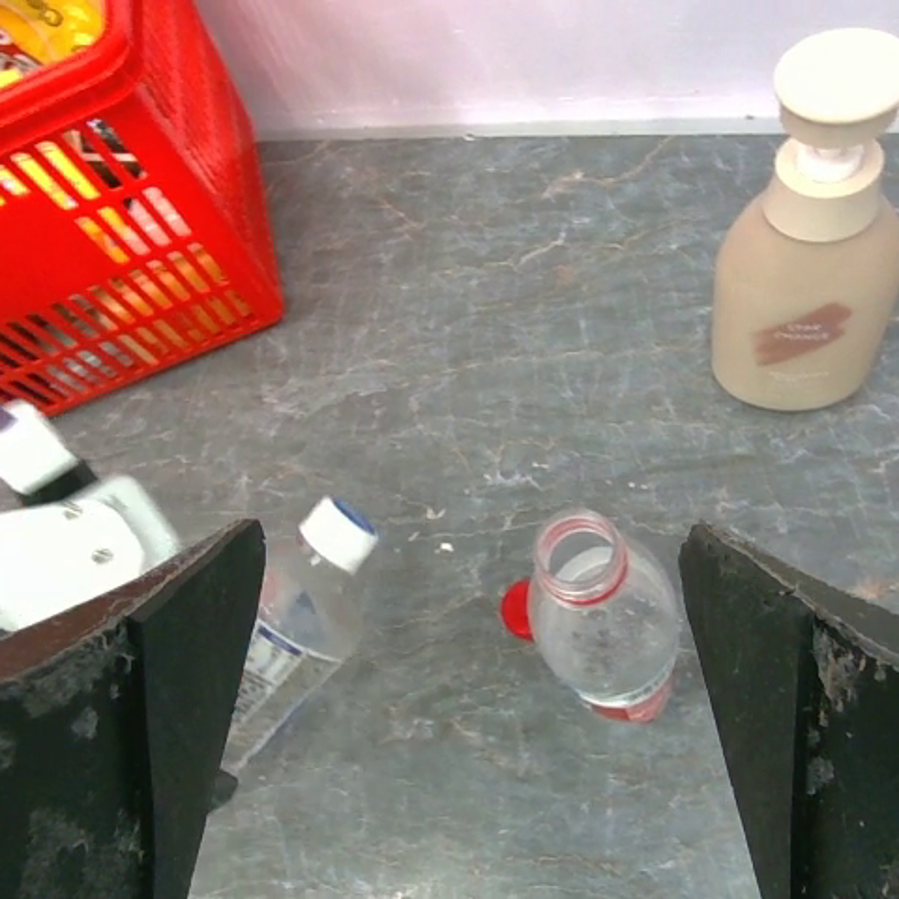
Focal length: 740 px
Does a band rising from the image's bottom edge touch the white cap seen at (343, 538) before it touches the beige pump soap bottle seen at (813, 257)?

Yes

Trimming the picture strip by strip from its bottom, does the beige pump soap bottle seen at (813, 257) survive longer than the white cap seen at (343, 538)?

Yes

A curtain drawn sideways across the camera's view hides the white cap seen at (343, 538) sooner than the beige pump soap bottle seen at (813, 257). Was it drawn from the right or left?

Left

After a 180-degree roll of the camera about its lens axis, is the white cap seen at (343, 538) pictured to the left or right of the beige pump soap bottle seen at (813, 257)?

Right

